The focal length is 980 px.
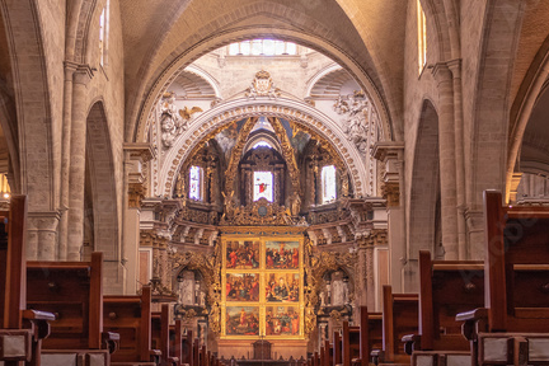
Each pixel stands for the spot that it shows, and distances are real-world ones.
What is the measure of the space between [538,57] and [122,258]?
9774 mm

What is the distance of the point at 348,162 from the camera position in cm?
2793

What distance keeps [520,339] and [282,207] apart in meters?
26.1

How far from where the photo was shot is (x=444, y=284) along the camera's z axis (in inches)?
297

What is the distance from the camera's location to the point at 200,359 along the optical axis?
17178mm

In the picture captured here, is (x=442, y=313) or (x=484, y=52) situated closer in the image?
(x=442, y=313)

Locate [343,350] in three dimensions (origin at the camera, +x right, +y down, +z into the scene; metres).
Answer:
(0.97, 2.35, 13.83)

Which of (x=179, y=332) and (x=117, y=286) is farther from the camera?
(x=117, y=286)

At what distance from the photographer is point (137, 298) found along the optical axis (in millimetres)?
10431

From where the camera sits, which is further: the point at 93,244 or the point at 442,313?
the point at 93,244

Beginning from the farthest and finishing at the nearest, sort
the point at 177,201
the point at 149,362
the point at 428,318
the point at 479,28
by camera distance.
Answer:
1. the point at 177,201
2. the point at 479,28
3. the point at 149,362
4. the point at 428,318

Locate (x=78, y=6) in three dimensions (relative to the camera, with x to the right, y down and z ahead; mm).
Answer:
(-3122, -2796, 15525)

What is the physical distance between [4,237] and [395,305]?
195 inches

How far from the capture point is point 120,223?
69.5ft

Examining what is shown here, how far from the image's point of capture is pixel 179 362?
13168 millimetres

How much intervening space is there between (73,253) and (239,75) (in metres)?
14.0

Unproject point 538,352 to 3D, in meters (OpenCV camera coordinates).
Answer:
(1.37, 0.89, 5.19)

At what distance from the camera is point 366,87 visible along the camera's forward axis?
2216 centimetres

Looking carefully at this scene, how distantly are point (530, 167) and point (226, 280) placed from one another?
1076 cm

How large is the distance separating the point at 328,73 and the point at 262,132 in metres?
3.95

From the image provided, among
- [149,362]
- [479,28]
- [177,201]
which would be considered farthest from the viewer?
[177,201]

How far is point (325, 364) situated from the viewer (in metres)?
17.3

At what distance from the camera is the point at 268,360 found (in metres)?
29.5
